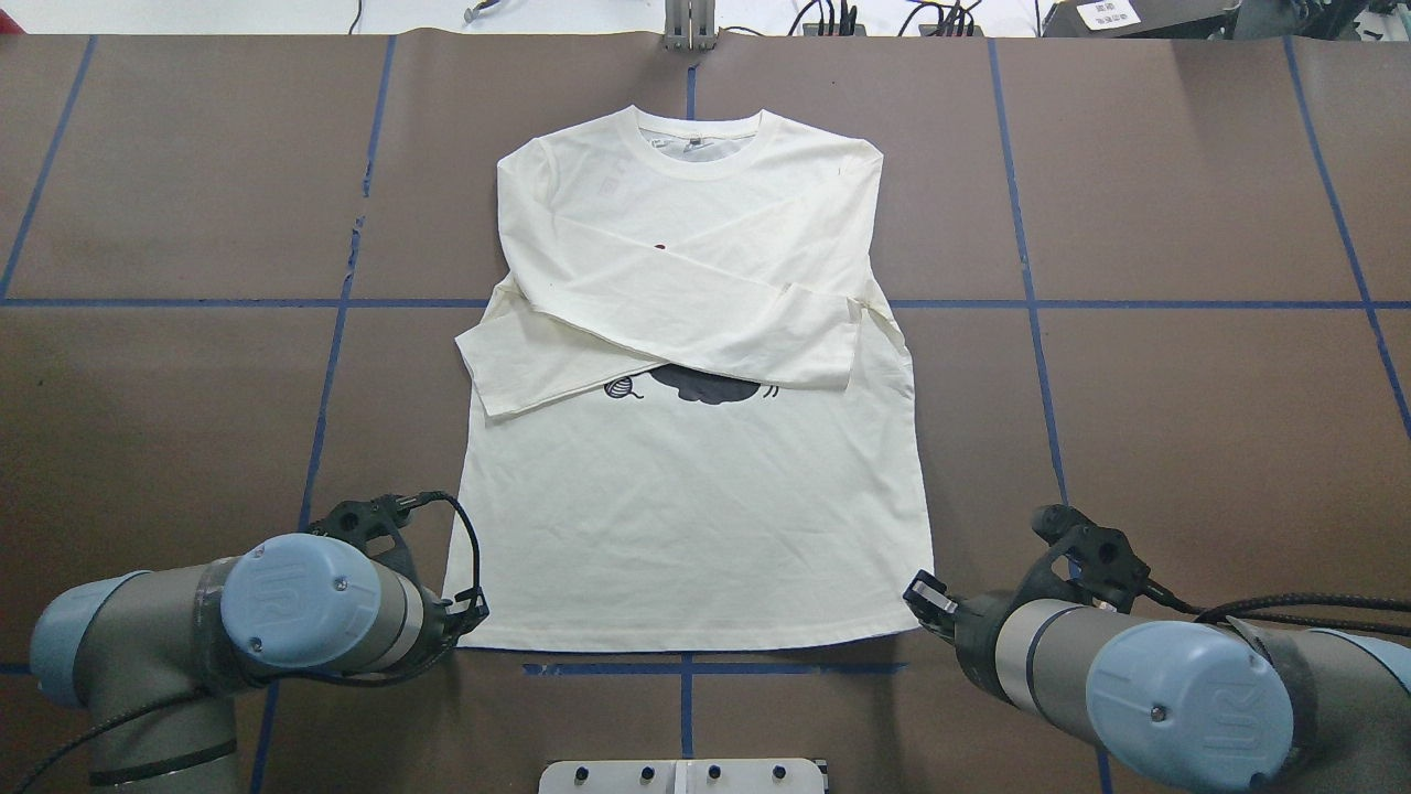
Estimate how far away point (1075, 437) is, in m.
0.85
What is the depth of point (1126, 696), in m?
0.37
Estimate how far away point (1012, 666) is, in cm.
47.0
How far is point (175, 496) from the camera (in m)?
0.81
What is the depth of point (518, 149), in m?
0.97
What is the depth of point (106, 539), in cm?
79.2
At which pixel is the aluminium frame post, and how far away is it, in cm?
(689, 24), 99.0 cm
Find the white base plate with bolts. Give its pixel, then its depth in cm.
(745, 775), 71.0 cm
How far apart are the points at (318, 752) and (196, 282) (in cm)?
54.8
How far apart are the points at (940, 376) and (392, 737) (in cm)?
67.1
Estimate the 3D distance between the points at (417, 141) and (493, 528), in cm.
51.2
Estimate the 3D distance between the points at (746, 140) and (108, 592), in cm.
79.1
